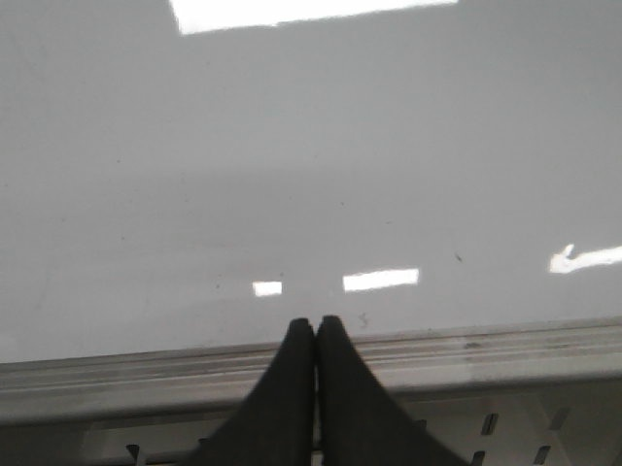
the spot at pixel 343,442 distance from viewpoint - 0.065 m
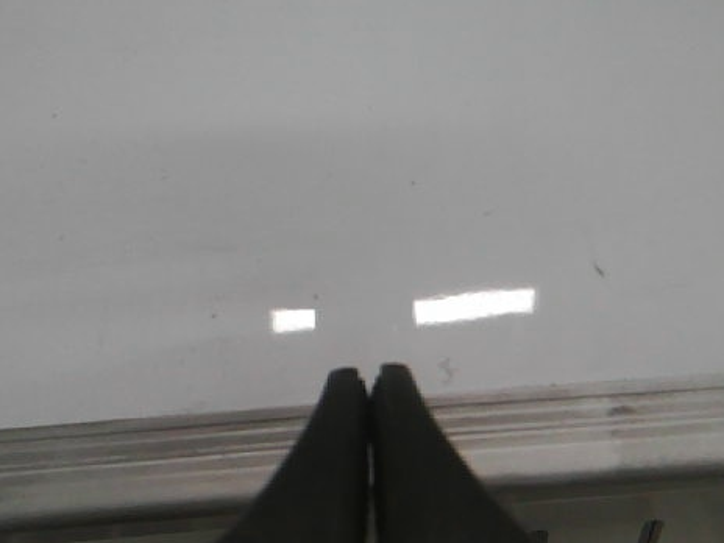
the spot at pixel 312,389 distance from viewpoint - 0.173 m
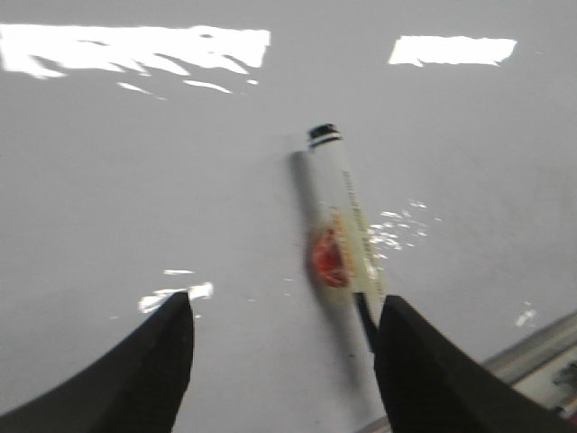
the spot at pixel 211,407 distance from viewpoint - 0.188 m
